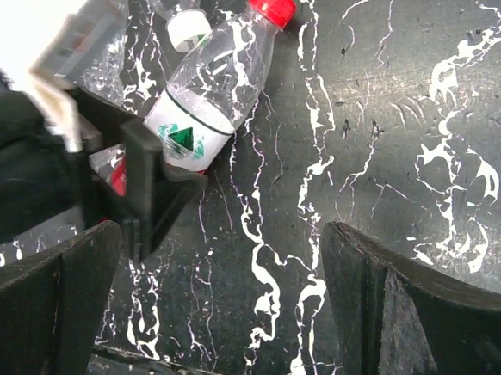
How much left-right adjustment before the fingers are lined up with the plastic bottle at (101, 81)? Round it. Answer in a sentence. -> Centering the tool tip on the plastic bottle at (101, 81) calls for a sideways translation of 12 cm left.
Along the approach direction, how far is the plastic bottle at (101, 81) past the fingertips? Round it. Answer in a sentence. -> For the fingertips to be even with the plastic bottle at (101, 81), the arm must advance 23 cm.
